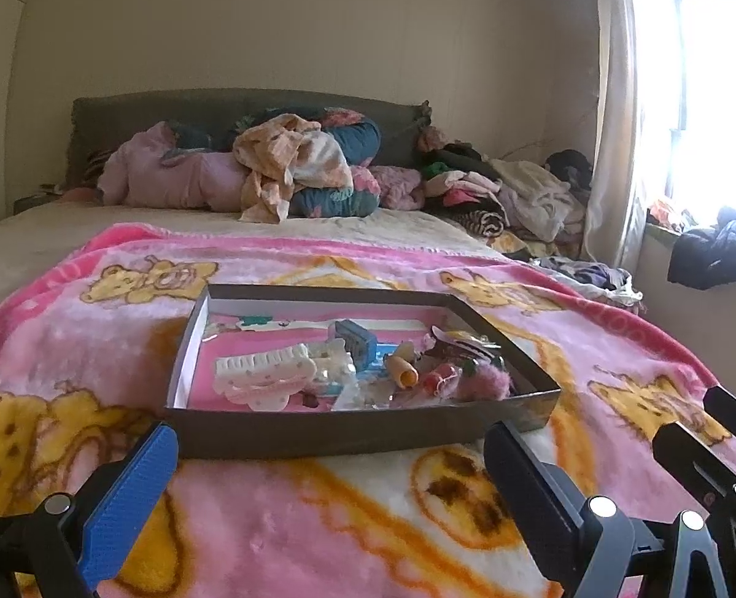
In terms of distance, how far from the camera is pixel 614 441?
0.870 ft

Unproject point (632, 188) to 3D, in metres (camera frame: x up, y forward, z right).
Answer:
(0.562, 1.482, 1.324)

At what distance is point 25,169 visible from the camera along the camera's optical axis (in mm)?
1679

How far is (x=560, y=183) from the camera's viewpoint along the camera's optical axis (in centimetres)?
183.2

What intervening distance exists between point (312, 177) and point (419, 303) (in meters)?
0.891

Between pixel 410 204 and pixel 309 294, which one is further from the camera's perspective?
pixel 410 204

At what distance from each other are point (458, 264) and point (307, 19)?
6.681 ft

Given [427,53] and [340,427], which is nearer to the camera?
[340,427]

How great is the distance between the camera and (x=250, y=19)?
1.785 m

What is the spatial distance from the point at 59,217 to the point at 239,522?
1.386 meters

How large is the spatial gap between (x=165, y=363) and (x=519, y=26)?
3.037m

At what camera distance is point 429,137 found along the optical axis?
78.97 inches

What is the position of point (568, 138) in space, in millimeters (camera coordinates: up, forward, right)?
(1021, 2003, 1286)

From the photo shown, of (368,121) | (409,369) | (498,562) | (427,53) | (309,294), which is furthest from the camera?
(427,53)

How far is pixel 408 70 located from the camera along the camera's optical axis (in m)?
2.097

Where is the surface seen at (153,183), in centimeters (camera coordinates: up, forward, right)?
(45.1, 121.3, -79.1)

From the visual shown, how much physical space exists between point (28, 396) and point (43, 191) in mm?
2580

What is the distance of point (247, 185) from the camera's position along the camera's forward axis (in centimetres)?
116.9

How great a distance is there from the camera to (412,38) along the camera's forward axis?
6.648ft

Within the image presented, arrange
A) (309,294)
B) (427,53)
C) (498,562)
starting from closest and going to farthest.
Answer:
(498,562) → (309,294) → (427,53)

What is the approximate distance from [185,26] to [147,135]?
2.850ft

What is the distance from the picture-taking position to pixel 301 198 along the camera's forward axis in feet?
4.035
